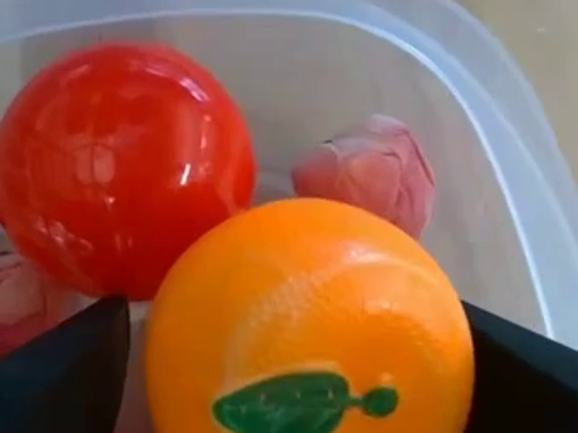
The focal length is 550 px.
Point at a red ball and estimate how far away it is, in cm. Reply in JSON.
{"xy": [124, 147], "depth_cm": 9.4}
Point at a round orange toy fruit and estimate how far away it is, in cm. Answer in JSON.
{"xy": [311, 364], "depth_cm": 6.8}
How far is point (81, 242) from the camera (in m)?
0.10
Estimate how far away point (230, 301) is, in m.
0.07
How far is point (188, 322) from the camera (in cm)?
7.4
